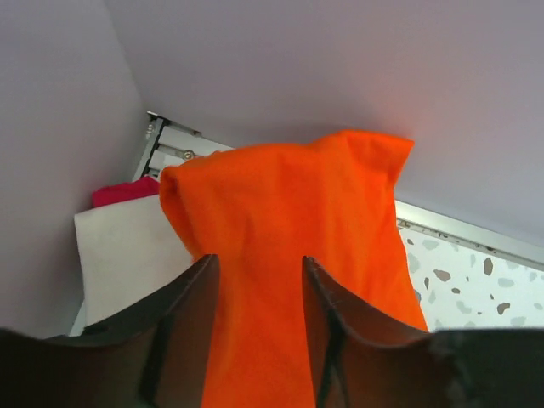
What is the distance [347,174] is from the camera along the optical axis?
276 mm

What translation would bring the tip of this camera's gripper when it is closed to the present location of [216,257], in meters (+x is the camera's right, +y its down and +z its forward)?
(-0.017, -0.003, -0.009)

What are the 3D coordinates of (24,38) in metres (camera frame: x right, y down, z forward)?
(-0.132, -0.087, 0.171)

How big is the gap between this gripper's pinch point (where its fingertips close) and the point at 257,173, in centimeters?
11.2

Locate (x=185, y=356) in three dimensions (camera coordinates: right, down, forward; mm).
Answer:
(-24, 39, 86)

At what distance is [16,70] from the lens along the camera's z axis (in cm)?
17.2

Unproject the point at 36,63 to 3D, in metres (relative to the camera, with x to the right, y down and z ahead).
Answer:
(-0.136, -0.081, 0.184)

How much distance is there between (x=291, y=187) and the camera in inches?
10.09

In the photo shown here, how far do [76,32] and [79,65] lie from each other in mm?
21

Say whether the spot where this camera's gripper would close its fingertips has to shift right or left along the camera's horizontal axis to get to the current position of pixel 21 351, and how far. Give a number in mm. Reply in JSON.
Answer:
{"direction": "left", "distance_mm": 19}

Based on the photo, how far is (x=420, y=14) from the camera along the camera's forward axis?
164 mm

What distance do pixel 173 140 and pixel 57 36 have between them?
6.71 inches

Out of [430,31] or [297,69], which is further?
[297,69]

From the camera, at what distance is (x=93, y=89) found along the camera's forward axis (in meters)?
0.25

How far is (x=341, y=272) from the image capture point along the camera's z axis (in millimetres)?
263

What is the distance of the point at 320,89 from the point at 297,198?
8.3 cm

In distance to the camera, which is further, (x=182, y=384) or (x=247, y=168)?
(x=247, y=168)

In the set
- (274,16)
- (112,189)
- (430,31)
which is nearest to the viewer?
(430,31)

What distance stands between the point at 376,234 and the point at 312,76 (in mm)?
145

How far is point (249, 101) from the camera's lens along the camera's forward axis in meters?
0.29

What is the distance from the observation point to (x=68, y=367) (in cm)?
4.2

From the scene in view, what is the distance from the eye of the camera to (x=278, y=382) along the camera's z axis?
0.23 metres

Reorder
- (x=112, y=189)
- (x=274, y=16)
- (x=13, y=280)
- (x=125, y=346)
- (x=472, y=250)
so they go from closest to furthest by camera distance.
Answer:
(x=125, y=346) < (x=274, y=16) < (x=13, y=280) < (x=112, y=189) < (x=472, y=250)

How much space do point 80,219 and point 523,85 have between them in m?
0.32

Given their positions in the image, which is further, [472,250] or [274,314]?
[472,250]

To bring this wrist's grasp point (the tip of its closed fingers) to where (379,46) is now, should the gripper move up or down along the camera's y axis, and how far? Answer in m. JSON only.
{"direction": "up", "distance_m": 0.117}
